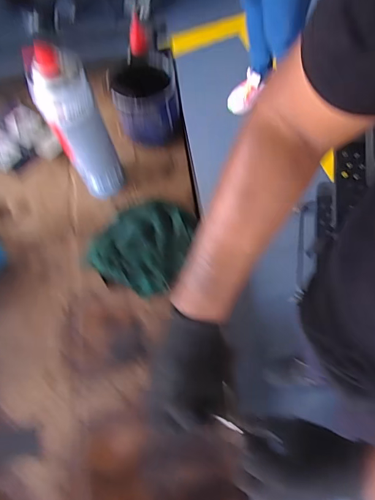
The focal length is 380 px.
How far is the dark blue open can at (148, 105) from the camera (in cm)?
60.1
